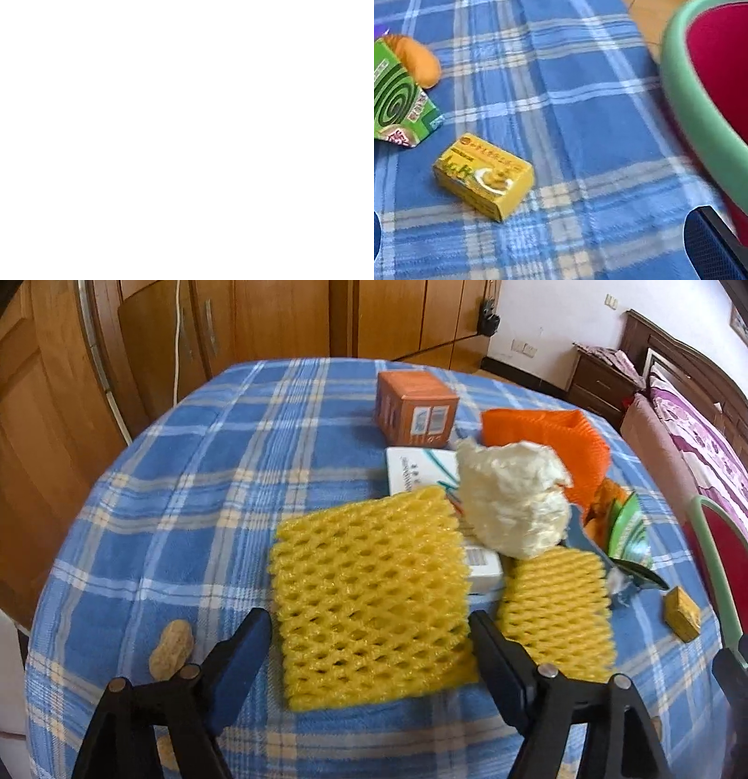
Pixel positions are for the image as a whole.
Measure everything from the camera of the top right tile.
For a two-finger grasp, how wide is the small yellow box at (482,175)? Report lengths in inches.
1.2 in
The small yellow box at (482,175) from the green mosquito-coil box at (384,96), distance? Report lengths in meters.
0.087 m
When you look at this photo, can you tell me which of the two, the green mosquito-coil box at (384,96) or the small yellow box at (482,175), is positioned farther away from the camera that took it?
the green mosquito-coil box
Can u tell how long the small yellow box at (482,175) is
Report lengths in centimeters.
4.4 cm
